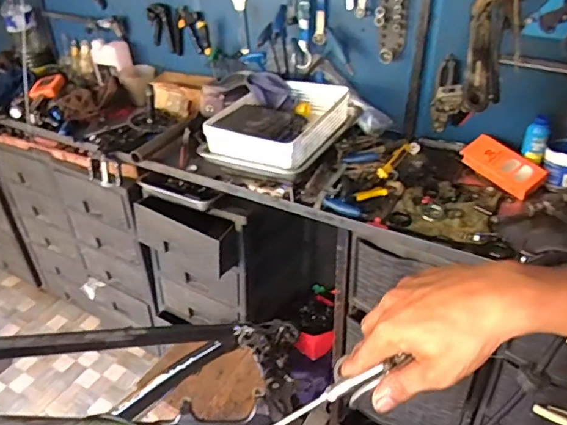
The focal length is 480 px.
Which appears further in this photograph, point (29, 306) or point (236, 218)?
point (29, 306)

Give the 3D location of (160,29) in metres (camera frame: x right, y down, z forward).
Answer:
(-0.385, -0.575, 1.515)

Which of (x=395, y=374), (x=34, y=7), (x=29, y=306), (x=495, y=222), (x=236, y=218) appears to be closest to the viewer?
(x=395, y=374)

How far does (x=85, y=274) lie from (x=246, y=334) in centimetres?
131.0

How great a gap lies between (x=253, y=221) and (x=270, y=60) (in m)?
0.500

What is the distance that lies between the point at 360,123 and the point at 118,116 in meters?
0.757

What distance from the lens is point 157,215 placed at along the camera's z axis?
4.178 ft

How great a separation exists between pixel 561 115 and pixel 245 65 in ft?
2.766

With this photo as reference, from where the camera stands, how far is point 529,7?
1.005 m

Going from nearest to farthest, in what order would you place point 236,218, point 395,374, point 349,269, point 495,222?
1. point 395,374
2. point 495,222
3. point 349,269
4. point 236,218

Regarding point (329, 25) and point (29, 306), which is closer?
point (329, 25)

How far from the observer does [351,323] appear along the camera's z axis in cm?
116.7

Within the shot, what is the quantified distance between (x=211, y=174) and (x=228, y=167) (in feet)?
0.297

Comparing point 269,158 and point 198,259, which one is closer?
point 269,158

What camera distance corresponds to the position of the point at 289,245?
1.631 meters

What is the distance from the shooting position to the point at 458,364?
0.361m

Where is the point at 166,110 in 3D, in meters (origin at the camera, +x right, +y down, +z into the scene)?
(-0.356, -0.309, 1.466)

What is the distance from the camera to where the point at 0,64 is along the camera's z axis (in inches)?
73.59

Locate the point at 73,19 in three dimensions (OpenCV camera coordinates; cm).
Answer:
(-73.9, -68.1, 169.1)

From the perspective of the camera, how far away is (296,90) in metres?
1.304

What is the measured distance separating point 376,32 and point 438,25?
146 millimetres

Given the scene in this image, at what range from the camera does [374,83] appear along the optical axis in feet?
4.149

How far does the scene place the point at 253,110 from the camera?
1.203 m
